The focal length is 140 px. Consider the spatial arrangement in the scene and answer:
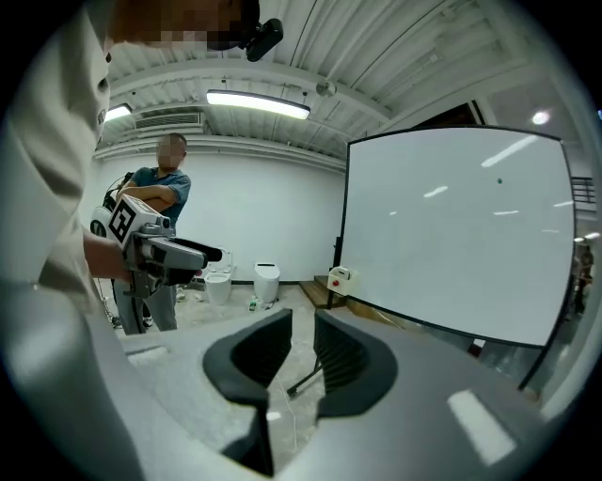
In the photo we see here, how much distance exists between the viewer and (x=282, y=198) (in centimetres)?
265.4

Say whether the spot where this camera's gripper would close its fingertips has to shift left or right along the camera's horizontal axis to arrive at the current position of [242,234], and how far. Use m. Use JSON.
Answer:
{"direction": "left", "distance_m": 1.073}

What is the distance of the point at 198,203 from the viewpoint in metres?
2.163

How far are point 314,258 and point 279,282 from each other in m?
0.874

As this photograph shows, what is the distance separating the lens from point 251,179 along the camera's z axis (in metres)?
2.432

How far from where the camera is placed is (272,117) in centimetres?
180.3

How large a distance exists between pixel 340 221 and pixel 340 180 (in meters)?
0.931

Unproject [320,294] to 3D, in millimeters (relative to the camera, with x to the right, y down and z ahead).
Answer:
(321, 936, 2349)

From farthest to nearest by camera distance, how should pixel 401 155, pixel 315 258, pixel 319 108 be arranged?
pixel 315 258, pixel 319 108, pixel 401 155

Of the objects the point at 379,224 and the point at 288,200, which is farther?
the point at 288,200

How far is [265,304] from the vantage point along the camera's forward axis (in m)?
1.945

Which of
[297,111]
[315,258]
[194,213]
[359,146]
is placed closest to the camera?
[359,146]

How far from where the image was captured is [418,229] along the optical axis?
504 mm

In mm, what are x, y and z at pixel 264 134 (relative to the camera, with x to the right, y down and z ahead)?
(-685, -1968, 2244)

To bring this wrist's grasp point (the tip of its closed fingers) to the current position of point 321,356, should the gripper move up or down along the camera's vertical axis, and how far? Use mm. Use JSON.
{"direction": "down", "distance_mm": 35}

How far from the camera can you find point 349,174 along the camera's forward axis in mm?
743

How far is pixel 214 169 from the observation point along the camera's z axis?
7.200 feet

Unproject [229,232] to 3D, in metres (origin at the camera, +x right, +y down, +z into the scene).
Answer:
(-1.303, -0.141, 2.387)

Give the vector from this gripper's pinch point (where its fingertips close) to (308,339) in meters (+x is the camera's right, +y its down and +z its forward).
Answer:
(0.089, 1.060, 1.295)

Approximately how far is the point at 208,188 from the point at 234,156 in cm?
76.7

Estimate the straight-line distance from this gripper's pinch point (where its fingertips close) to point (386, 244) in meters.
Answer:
0.641

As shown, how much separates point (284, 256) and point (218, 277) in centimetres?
128.1

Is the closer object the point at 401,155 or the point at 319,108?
the point at 401,155

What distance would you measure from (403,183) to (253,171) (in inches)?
100.05

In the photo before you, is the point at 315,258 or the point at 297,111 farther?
the point at 315,258

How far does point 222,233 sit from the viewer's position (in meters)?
2.350

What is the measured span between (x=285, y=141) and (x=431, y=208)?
283.8 centimetres
